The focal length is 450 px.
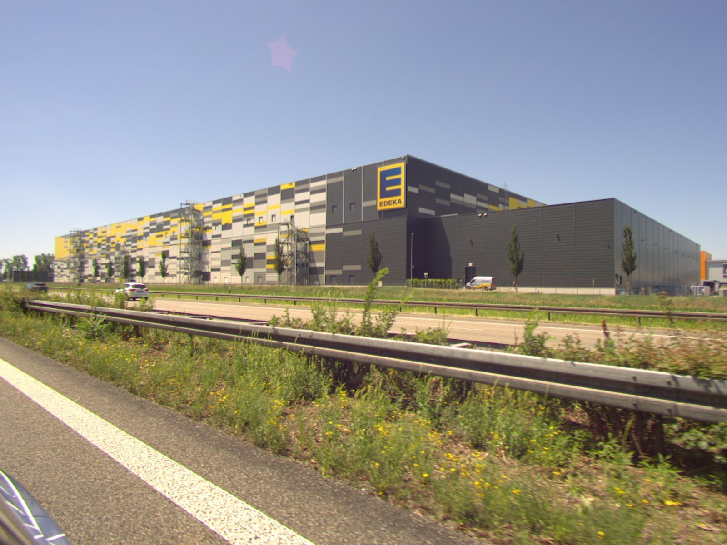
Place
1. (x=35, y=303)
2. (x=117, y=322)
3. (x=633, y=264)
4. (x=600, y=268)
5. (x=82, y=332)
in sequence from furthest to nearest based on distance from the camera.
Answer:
(x=600, y=268) → (x=633, y=264) → (x=35, y=303) → (x=82, y=332) → (x=117, y=322)

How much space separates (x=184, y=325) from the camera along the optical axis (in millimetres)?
8354

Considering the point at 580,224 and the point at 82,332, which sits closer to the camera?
the point at 82,332

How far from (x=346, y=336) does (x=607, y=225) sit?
75129 mm

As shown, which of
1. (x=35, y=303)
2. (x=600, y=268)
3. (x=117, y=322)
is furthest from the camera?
(x=600, y=268)

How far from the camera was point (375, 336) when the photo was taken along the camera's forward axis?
13.3m

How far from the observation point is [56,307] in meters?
14.1

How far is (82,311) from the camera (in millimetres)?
12575

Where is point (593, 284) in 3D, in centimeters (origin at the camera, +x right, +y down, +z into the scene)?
(3940, 195, 7615)

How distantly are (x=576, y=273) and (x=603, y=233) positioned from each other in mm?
7749

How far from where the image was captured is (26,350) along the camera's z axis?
31.5ft

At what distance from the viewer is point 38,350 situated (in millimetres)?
9878

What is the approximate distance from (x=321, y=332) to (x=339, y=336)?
1075 mm

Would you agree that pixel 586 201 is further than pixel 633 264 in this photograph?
Yes

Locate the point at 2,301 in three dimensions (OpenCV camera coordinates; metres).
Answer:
(-13.53, 1.07, 17.56)

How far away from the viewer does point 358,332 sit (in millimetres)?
14061

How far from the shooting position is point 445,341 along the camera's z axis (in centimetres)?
1205

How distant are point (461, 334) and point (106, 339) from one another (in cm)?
993

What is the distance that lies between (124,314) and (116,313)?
618 mm

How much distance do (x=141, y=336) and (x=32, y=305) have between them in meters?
7.68

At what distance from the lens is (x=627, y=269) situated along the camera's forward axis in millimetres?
52600

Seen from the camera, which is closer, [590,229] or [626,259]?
[626,259]

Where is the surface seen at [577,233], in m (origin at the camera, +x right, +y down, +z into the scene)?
(37.63, -6.65, 78.26)
